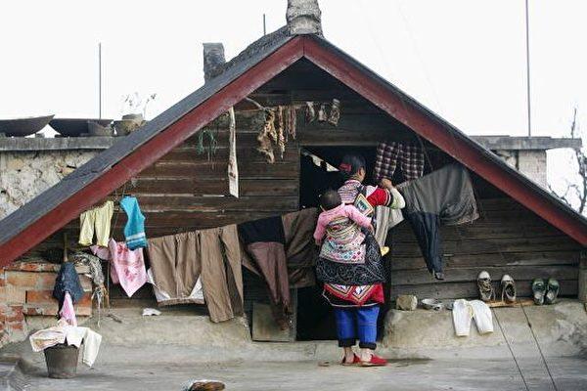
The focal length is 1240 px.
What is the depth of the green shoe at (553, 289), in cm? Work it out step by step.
Edge pixels: (553, 278), (550, 304)
Real span parallel to the image plane ≈ 27.4 cm
Span in the image = √((553 - 550)² + (304 - 278)²) = 26 px
Depth = focal length · real span / span in the image = 1240 · 27.4 / 26 = 1306.8 cm
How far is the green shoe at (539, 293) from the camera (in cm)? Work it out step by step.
Edge pixels: (538, 278), (538, 305)
Real span parallel to the image plane ≈ 27.6 cm
Span in the image = 305 - 278 = 27 px
Depth = focal length · real span / span in the image = 1240 · 27.6 / 27 = 1267.6 cm
